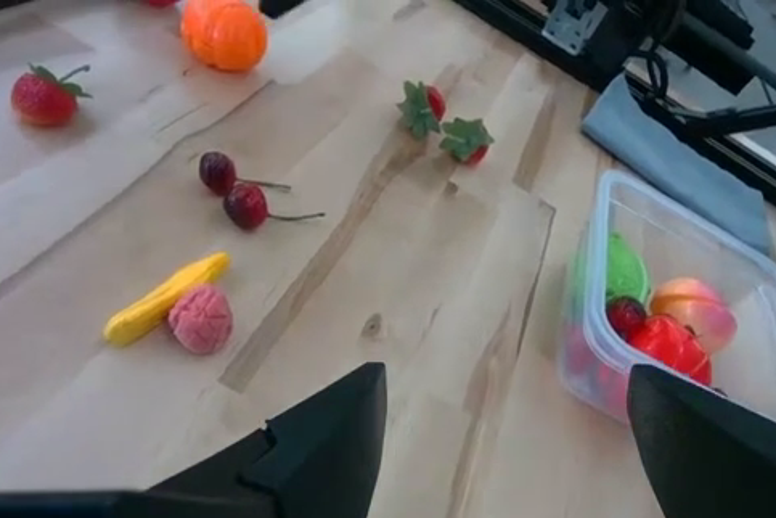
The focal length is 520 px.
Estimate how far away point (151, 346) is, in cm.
22.3
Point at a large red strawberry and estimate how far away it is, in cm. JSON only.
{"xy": [45, 95], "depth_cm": 25.7}
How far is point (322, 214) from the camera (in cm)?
30.9
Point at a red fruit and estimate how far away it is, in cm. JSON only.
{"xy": [217, 168], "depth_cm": 27.7}
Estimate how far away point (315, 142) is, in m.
0.349
